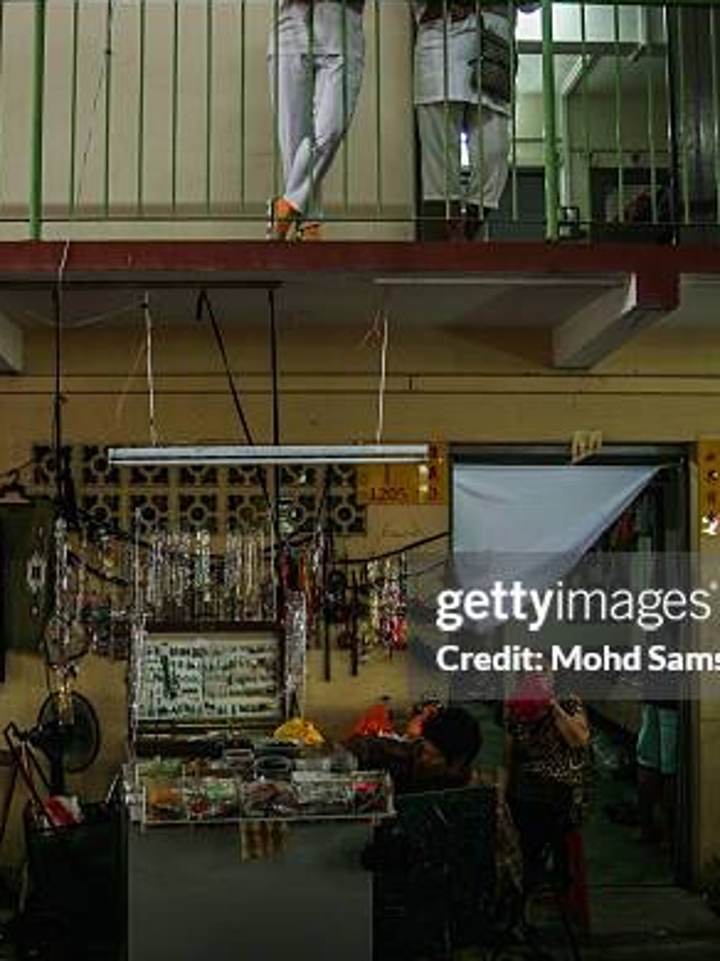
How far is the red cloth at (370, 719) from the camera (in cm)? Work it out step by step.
Edge pixels: (352, 728), (394, 728)
Real size ≈ 25.2 cm
Size in the image = 394 - 352 = 42 px
Focal length ≈ 1130 px
Distance from the camera = focal length * real size / size in the image = 1130 * 25.2 / 42 = 678.0 cm
